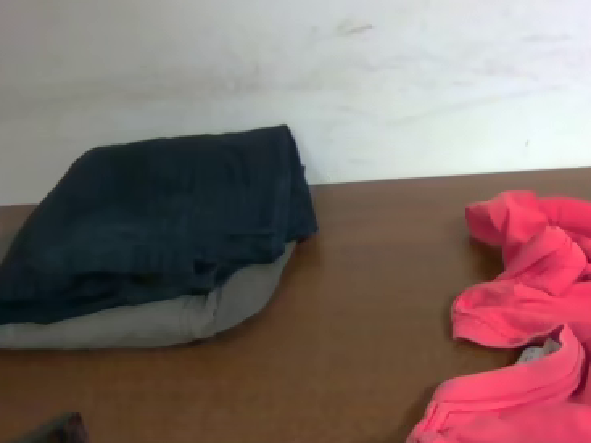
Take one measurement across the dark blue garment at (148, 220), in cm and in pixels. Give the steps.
True span ≈ 27.2 cm
Edge pixels: (12, 246), (308, 190)
Apparent span = √((308 − 12)² + (246 − 190)²) = 301 px
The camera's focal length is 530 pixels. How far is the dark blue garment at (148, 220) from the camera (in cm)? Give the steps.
Depth = focal length × true span ÷ apparent span = 530 × 27.2 ÷ 301 = 47.9 cm
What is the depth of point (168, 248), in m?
0.411
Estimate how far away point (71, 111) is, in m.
0.616
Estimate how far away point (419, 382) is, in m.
0.335
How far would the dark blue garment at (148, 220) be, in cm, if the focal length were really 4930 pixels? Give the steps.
Depth = focal length × true span ÷ apparent span = 4930 × 27.2 ÷ 301 = 445.5 cm
